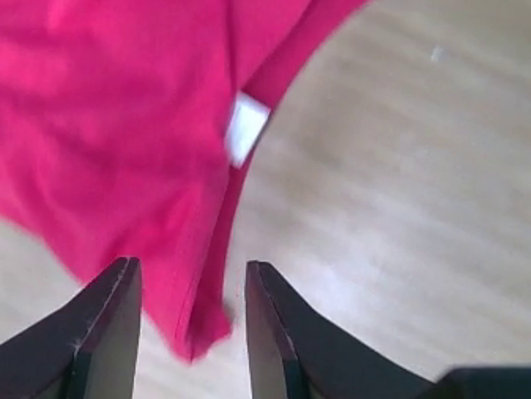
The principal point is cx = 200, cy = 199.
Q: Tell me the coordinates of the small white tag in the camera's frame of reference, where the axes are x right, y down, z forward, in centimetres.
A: (2.2, -3.5, 27.4)
